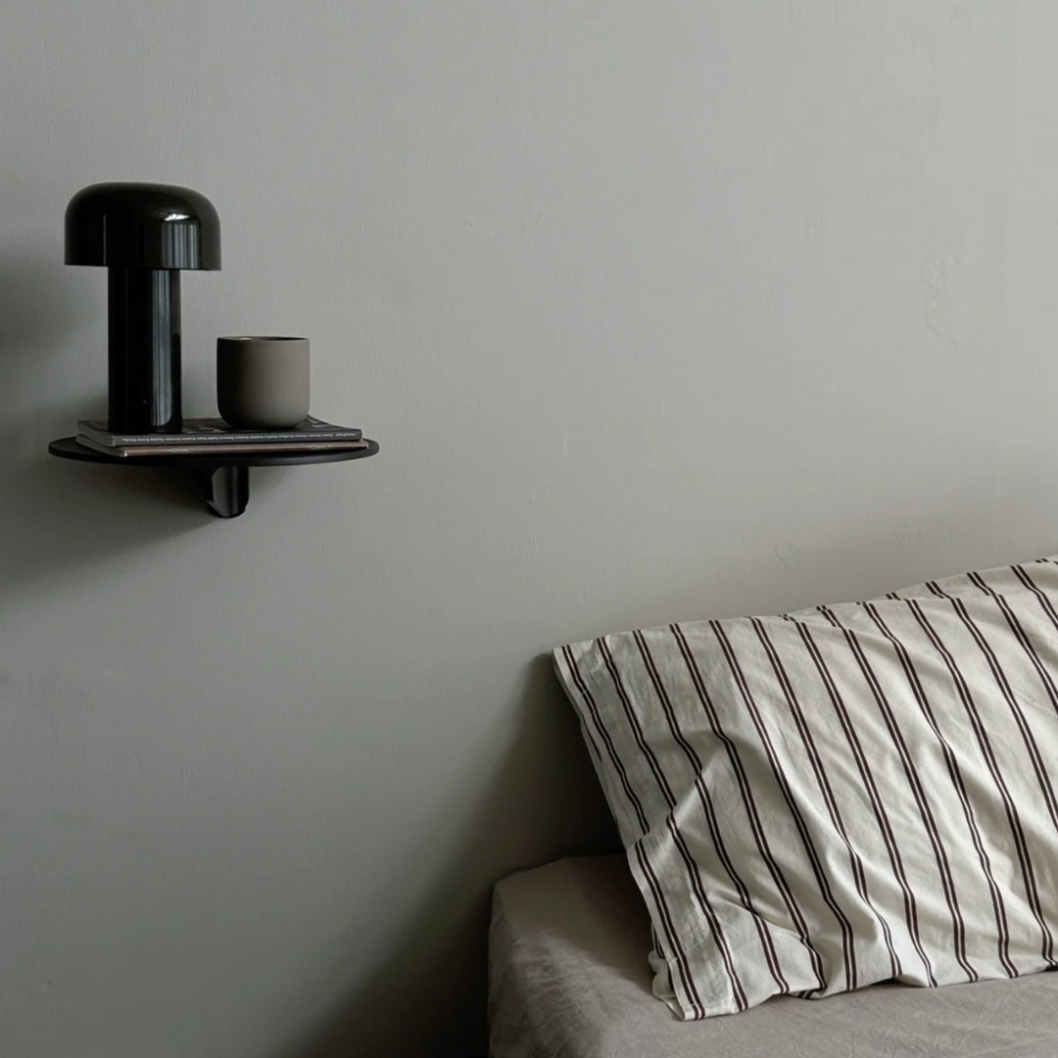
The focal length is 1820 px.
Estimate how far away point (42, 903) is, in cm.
162.6
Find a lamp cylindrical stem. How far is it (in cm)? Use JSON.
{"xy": [145, 351], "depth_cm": 147.3}
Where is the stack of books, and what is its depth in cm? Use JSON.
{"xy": [219, 438], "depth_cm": 146.8}
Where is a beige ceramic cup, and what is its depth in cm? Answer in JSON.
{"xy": [263, 381], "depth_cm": 148.9}
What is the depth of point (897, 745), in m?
1.588
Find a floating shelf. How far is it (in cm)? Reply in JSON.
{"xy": [213, 468], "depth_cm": 151.7}
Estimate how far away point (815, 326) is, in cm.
175.2
